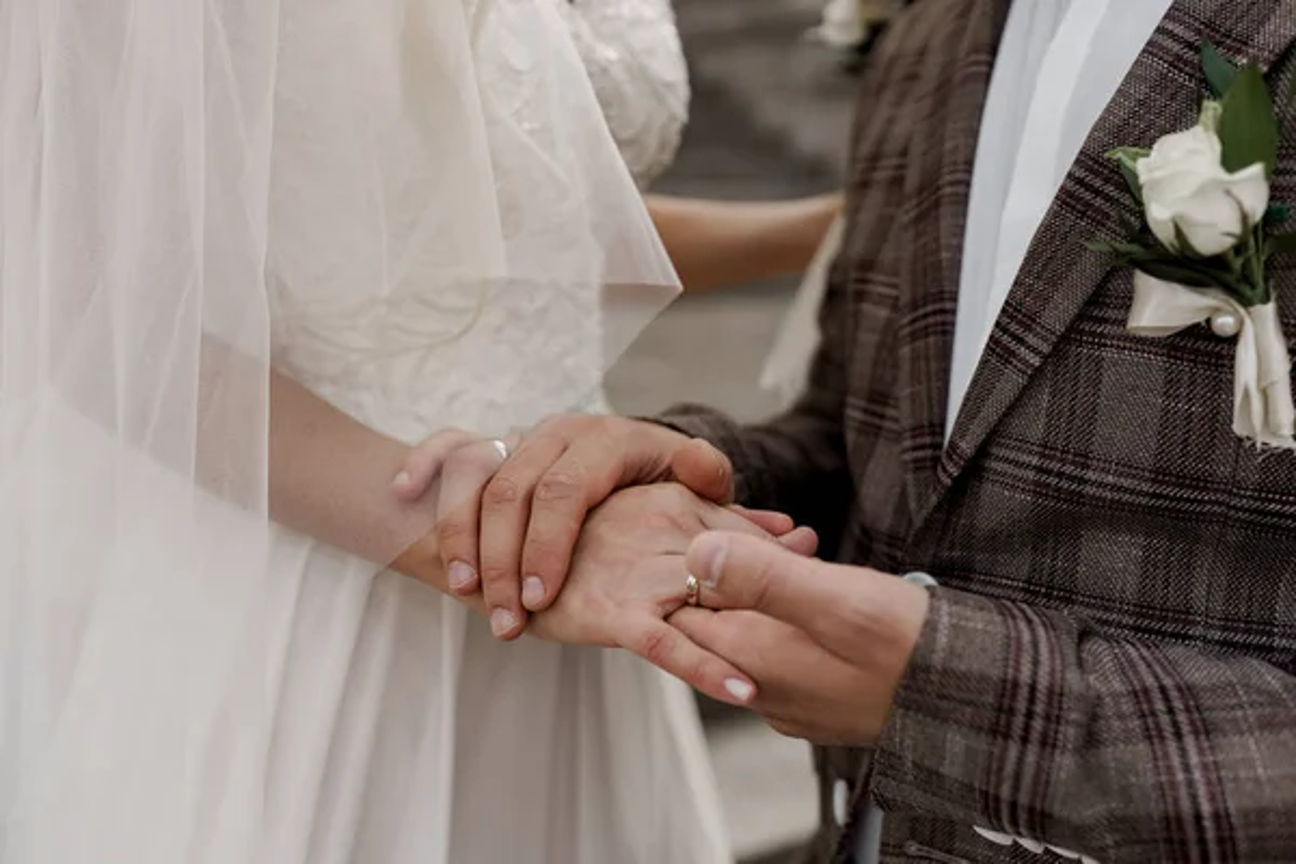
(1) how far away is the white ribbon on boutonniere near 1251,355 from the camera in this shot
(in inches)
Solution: 26.5 in
